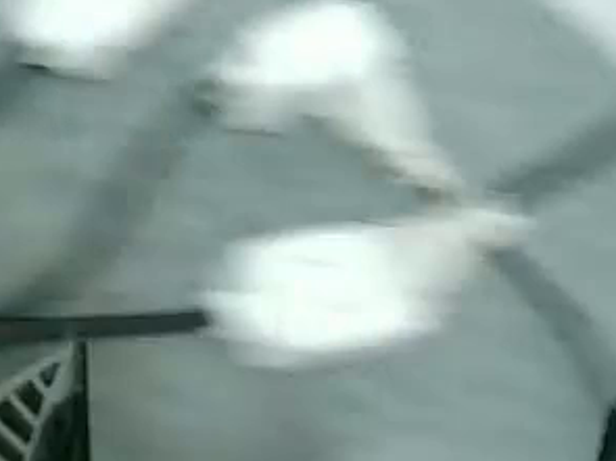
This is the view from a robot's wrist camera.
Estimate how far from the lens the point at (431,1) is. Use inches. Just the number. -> 11.6
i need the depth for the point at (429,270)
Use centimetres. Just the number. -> 20.4
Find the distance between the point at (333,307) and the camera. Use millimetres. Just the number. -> 200
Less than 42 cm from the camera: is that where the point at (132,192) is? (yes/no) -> yes
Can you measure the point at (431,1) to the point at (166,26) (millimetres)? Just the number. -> 108
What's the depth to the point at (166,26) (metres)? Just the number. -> 0.214
